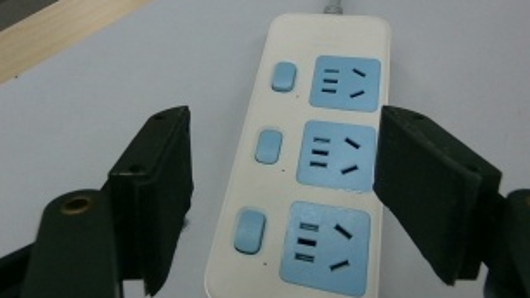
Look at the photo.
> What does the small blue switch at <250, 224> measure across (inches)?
Looks like 0.5 in.
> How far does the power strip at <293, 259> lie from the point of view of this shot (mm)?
I'd say 156 mm.
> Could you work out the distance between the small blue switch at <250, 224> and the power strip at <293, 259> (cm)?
Roughly 2.3 cm in a straight line.
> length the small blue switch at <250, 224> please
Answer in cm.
1.9 cm or so.
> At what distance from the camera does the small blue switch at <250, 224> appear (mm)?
Roughly 164 mm.
